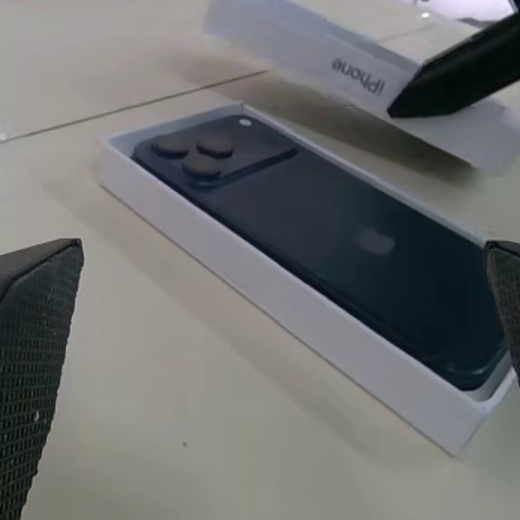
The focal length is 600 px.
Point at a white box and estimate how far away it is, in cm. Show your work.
Position in the image: (318, 53)
Edge pixels: (354, 103), (381, 46)
Apparent size = √((381 - 354)² + (103 - 46)²) = 63 px
Actual size ≈ 3.2 cm
Distance from the camera = focal length × actual size / apparent size = 600 × 3.2 / 63 = 30.5 cm
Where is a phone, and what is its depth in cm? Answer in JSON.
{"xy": [378, 233], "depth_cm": 21.9}
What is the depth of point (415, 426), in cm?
17.4
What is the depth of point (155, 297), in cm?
20.2
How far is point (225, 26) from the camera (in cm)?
32.7
